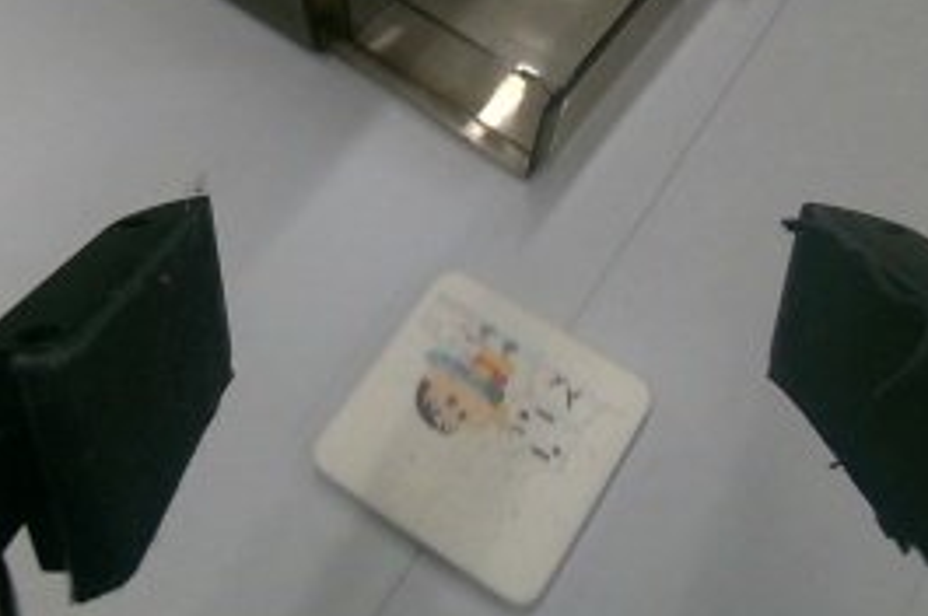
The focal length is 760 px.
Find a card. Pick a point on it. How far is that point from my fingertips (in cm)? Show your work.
Where the fingertips would meet: pixel (485, 285), depth ≈ 10.8 cm
Card: pixel (485, 432), depth ≈ 16.8 cm
Ahead = object depth − fingertip depth = 16.8 − 10.8 = 6.0 cm
Right of the fingertips ≈ 0.3 cm
Down from the fingertips ≈ 3.0 cm
Total distance = √(ahead² + right² + down²) = √(6.0² + 0.3² + 3.0²) = 6.7 cm
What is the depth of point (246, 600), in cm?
15.9
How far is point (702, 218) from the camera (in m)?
0.195
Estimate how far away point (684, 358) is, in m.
0.180
